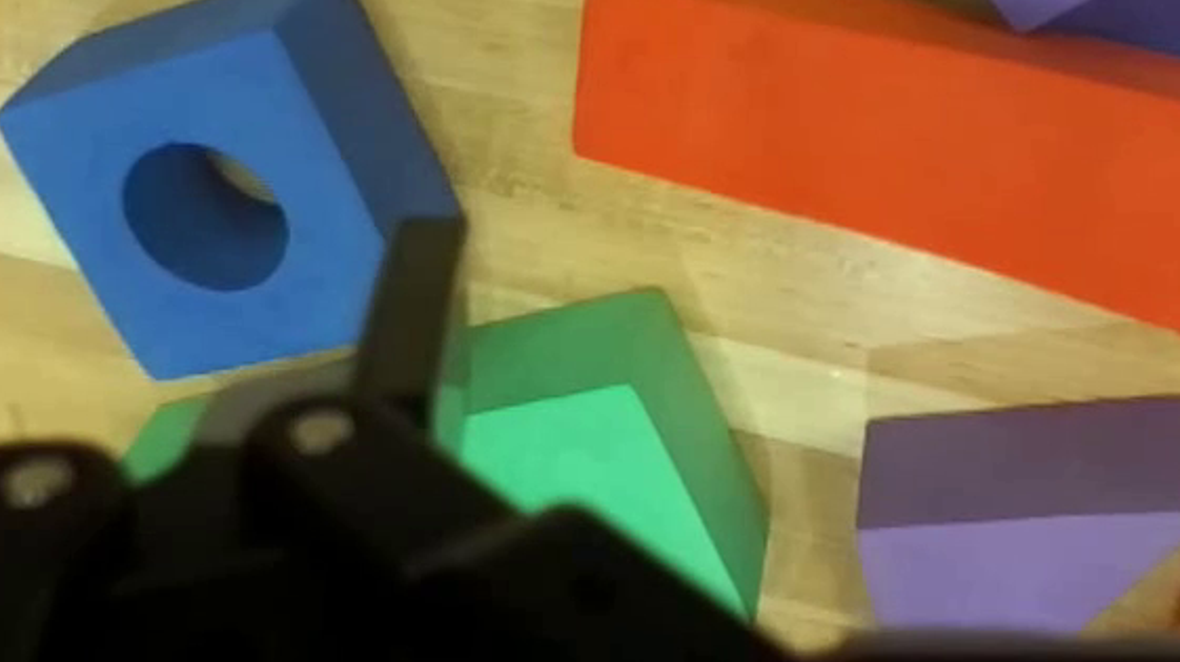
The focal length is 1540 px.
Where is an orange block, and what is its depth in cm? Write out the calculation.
Location: (1138, 179)
Endpoints: (984, 268), (1044, 38)
Apparent span = sqrt((1044 - 984)^2 + (268 - 38)^2) = 238 px
Real span: about 4.1 cm
Distance from the camera = focal length * real span / apparent span = 1540 * 4.1 / 238 = 26.5 cm
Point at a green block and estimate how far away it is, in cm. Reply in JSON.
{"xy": [596, 431], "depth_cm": 33.7}
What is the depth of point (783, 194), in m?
0.283
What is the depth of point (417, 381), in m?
0.123
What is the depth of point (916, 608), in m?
0.343
